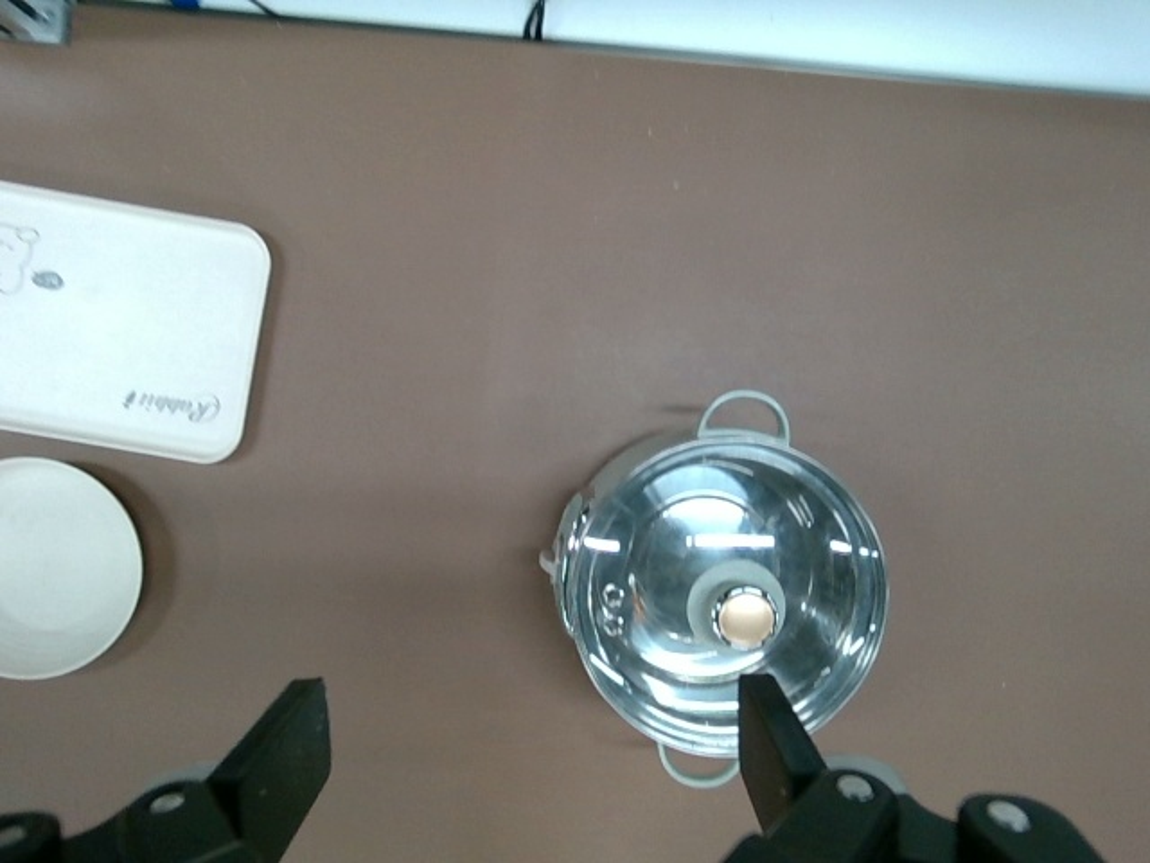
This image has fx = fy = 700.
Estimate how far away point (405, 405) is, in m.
0.649
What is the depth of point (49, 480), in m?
0.633
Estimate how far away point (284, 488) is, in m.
0.648
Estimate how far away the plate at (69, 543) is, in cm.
63.9
